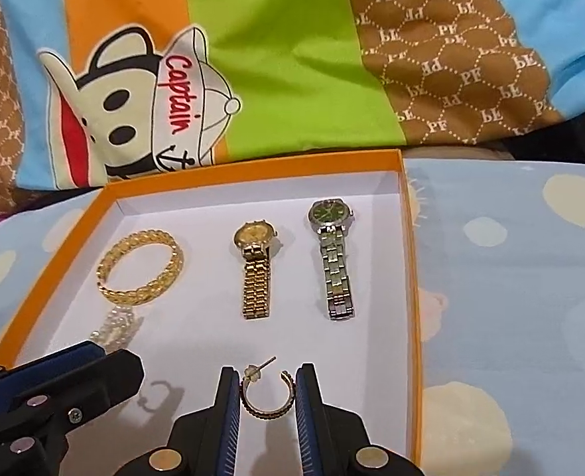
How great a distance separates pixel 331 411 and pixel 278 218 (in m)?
0.169

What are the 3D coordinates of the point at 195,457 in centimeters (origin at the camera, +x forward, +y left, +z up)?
(7.4, 1.9, -4.4)

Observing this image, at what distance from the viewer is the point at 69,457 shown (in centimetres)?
15.3

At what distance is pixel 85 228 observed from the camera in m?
0.255

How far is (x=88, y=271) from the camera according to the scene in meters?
0.252

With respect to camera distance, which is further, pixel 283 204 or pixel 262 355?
pixel 283 204

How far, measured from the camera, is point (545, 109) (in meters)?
0.270

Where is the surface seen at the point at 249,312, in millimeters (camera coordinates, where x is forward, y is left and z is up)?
(199, 21, -36)

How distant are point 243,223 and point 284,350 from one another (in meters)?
0.099

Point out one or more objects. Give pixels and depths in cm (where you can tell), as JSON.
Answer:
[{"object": "matching gold hoop earring", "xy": [266, 395]}, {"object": "gold watch", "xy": [257, 265], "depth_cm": 22.1}, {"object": "gold bangle", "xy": [138, 267]}, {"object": "silver watch", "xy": [334, 258], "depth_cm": 21.0}, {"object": "orange tray", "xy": [410, 298]}]

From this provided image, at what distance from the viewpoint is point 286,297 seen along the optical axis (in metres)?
0.204

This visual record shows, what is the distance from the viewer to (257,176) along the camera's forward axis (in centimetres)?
26.0

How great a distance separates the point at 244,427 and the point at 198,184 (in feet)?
0.550

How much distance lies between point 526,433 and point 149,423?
6.30 inches

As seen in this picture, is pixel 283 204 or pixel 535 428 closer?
pixel 535 428

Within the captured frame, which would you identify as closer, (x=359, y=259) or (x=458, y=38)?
(x=359, y=259)

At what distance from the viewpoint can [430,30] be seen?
0.321 metres

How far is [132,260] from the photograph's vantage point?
25.0 centimetres
